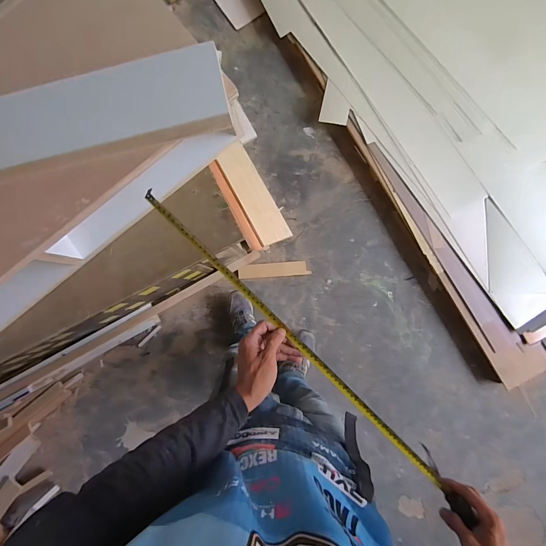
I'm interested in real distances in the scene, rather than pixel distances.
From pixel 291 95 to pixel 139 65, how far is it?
1098 millimetres

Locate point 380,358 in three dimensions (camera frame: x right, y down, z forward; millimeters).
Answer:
(450, 355, 1299)

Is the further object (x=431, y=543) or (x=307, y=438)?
(x=431, y=543)

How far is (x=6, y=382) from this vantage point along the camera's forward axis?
1260 millimetres

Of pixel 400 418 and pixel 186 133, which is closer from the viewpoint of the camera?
pixel 186 133

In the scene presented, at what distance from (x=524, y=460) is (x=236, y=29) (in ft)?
7.268

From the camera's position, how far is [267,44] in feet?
4.653

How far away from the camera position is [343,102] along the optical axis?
1.330 metres

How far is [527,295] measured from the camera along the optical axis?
130.4 centimetres

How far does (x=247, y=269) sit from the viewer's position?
1348 millimetres

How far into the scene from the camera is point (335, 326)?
1.329m

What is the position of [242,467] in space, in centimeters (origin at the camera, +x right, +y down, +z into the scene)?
(-4.1, 26.7, 43.0)

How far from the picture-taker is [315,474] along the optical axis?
41.6 centimetres

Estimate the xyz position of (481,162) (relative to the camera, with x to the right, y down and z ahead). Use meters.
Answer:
(0.874, -0.463, 1.292)

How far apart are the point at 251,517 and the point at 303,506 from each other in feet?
0.208

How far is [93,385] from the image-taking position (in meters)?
1.366

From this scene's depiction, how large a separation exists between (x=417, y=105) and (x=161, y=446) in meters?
1.637

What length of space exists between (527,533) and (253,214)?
1635 millimetres

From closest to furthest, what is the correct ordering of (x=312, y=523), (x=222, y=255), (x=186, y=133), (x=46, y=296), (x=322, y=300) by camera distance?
(x=312, y=523), (x=186, y=133), (x=46, y=296), (x=222, y=255), (x=322, y=300)

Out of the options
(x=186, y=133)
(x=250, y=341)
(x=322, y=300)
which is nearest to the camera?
(x=186, y=133)

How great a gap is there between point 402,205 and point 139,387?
4.571 feet

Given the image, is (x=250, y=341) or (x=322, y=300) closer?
(x=250, y=341)

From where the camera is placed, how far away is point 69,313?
589 mm
